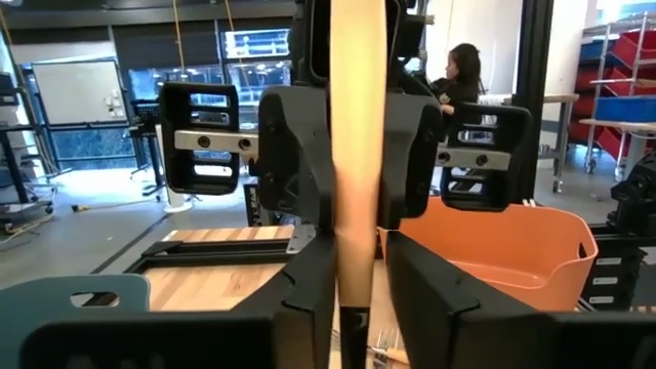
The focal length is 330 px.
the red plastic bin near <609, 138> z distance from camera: 3452mm
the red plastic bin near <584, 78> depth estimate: 3649mm
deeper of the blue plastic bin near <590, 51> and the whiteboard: the whiteboard
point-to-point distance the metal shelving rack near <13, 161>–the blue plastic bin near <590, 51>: 6025mm
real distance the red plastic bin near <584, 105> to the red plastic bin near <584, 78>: 291mm
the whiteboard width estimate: 958mm
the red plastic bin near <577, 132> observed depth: 3753mm
